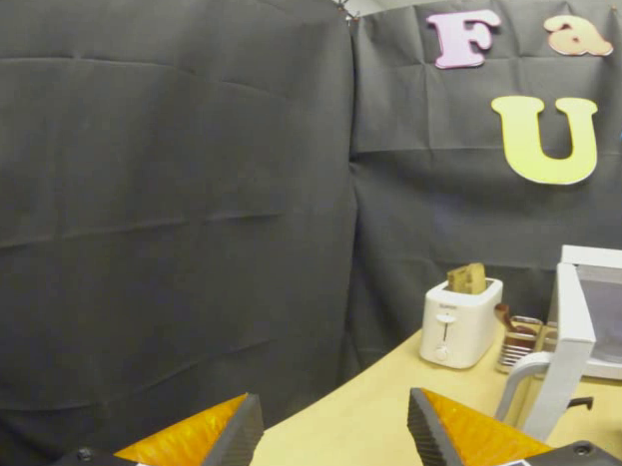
(1) What's the as-the-crow-flies distance from the spot at (372,355) to the light wooden table at pixel (373,459) (inches)?
Solution: 32.9 inches
(2) Is a small rack visible?
Solution: yes
(3) How much more distant from the viewpoint is the spot at (325,95) than the spot at (237,323) (inches)?
Solution: 8.7 inches
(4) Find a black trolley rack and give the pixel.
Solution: I don't see any black trolley rack in this image.
(5) Where in the image can you see the white toaster?
Solution: (458,321)
